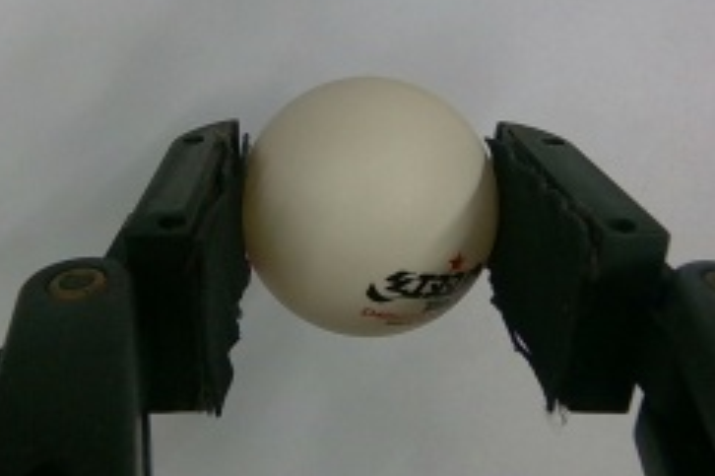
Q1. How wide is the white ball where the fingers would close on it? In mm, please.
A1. 33 mm.

